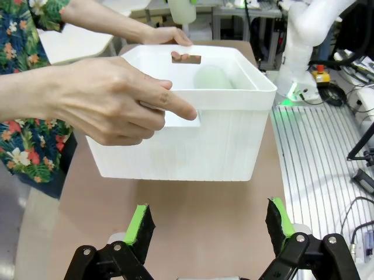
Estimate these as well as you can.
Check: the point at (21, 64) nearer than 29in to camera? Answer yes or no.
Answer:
Yes
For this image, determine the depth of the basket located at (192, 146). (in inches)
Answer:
About 11.9in from the camera.
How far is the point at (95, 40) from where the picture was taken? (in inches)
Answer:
Approximately 42.2in.
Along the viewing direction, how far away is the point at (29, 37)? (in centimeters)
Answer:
It's roughly 40.3cm from the lens.
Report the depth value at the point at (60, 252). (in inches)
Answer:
About 16.9in from the camera.
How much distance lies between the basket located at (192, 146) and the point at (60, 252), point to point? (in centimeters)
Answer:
The distance is about 45.4cm.
